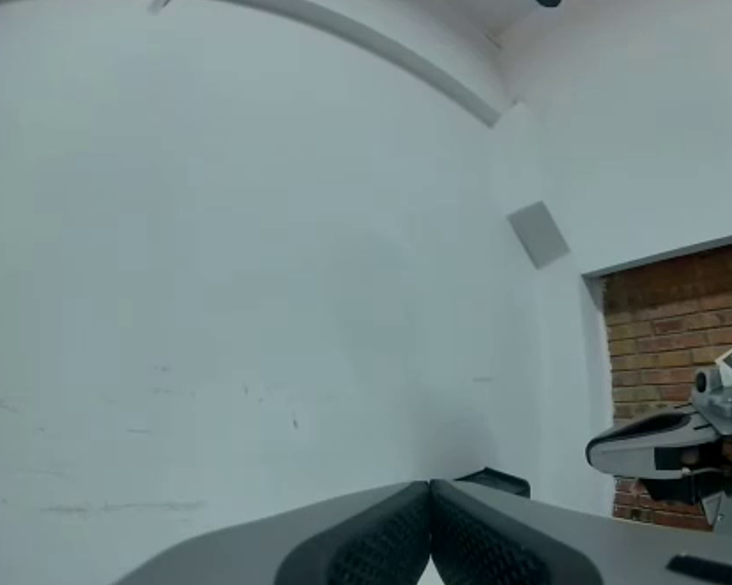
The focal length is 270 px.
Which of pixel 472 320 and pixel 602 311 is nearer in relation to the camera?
pixel 472 320

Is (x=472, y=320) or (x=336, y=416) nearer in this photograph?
(x=336, y=416)

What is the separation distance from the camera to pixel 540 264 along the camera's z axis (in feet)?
3.000

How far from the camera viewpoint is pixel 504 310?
30.34 inches

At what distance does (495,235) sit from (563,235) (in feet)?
0.840

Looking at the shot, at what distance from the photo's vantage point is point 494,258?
2.660 ft

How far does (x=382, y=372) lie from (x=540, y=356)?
2.111 feet

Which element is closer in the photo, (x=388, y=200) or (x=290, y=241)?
(x=290, y=241)

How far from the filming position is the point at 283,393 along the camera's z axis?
1.480 feet

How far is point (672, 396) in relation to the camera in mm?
503

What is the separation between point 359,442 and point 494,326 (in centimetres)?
51.3

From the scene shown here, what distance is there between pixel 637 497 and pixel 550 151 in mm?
1520

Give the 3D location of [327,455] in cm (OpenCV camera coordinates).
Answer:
(-8.2, 29.4, 44.3)

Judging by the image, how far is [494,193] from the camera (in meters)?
0.919

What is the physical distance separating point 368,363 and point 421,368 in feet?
0.437

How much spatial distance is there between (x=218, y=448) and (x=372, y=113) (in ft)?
2.867

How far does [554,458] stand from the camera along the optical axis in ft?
2.262

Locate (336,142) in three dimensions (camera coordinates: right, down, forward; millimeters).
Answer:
(-82, -371, 659)

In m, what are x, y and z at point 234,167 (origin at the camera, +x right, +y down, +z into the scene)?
(-0.268, -0.256, 0.533)

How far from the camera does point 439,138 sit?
0.856 meters

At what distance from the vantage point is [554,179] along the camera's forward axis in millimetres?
891
